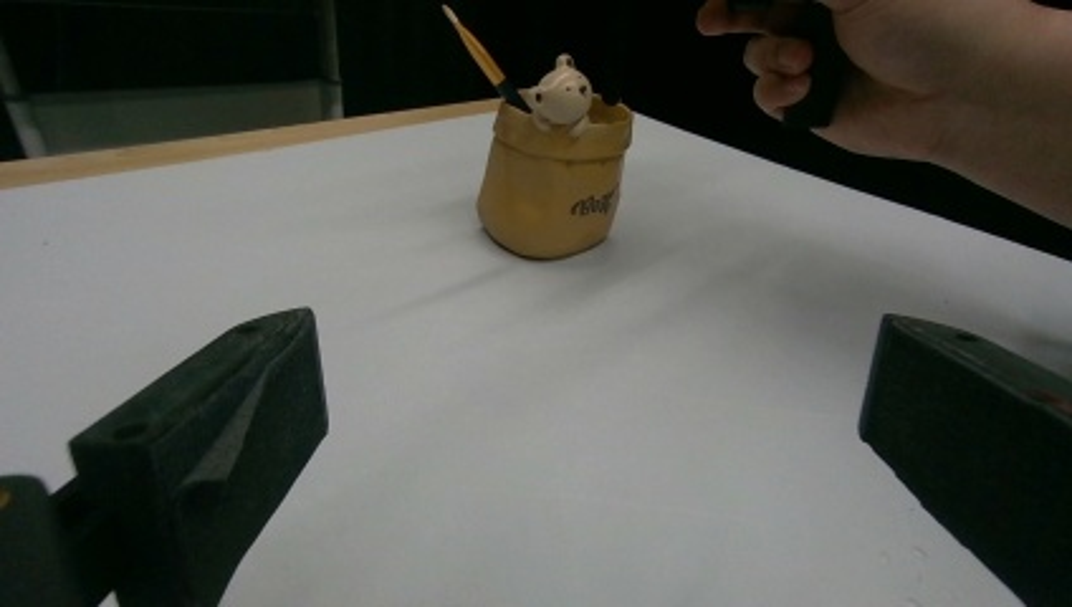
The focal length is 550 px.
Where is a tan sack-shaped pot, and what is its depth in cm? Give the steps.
Position in the image: (549, 198)
Edges: (490, 163), (617, 187)
Apparent size = √((617 - 490)² + (187 - 163)²) = 129 px
Physical size ≈ 7.3 cm
Distance from the camera = focal length × physical size / apparent size = 550 × 7.3 / 129 = 31.1 cm
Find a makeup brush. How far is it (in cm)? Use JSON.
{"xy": [474, 46], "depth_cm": 26.9}
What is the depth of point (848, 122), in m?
0.274
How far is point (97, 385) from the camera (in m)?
0.198
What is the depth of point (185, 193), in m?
0.327
